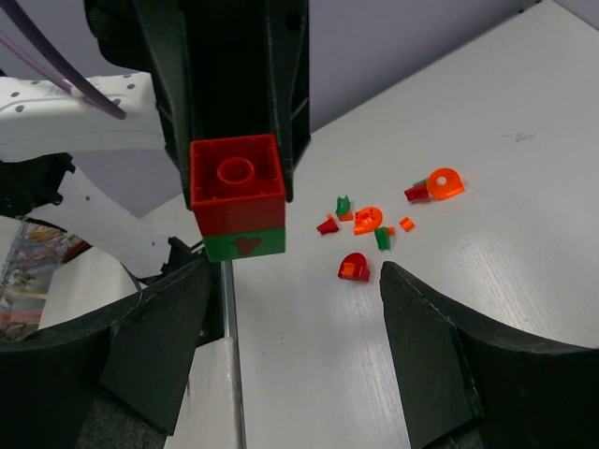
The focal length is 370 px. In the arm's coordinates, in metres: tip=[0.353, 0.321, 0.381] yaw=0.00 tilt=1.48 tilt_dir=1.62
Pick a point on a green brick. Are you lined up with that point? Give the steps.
Green brick: pixel (241, 245)
Going straight down, the gripper lands at: (456, 397)
Error right in the image ≈ -0.014 m
Error up in the image ≈ 0.006 m
Image right, in the arm's axes = (cos(yaw), sin(yaw)) = (cos(0.00), sin(0.00)) = (1.000, 0.000)
Image up, in the arm's axes = (-sin(yaw), cos(yaw)) = (0.000, 1.000)
Move = error right * image right + error up * image up = -0.014 * (1.000, 0.000) + 0.006 * (0.000, 1.000) = (-0.014, 0.006) m
New position = tip + move = (0.353, 0.321) + (-0.014, 0.006) = (0.339, 0.327) m
Distance to move = sqrt((-0.014)^2 + 0.006^2) = 0.015 m
Lined up (within 0.02 m)? 0.015 < 0.02, so yes
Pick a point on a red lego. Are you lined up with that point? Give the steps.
Red lego: pixel (238, 187)
Going straight down, the gripper lands at: (456, 397)
Error right in the image ≈ -0.001 m
Error up in the image ≈ 0.016 m
Image right, in the arm's axes = (cos(yaw), sin(yaw)) = (cos(0.00), sin(0.00)) = (1.000, 0.000)
Image up, in the arm's axes = (-sin(yaw), cos(yaw)) = (0.000, 1.000)
Move = error right * image right + error up * image up = -0.001 * (1.000, 0.000) + 0.016 * (0.000, 1.000) = (-0.001, 0.016) m
New position = tip + move = (0.353, 0.321) + (-0.001, 0.016) = (0.352, 0.337) m
Distance to move = sqrt((-0.001)^2 + 0.016^2) = 0.016 m
Lined up (within 0.02 m)? 0.016 < 0.02, so yes
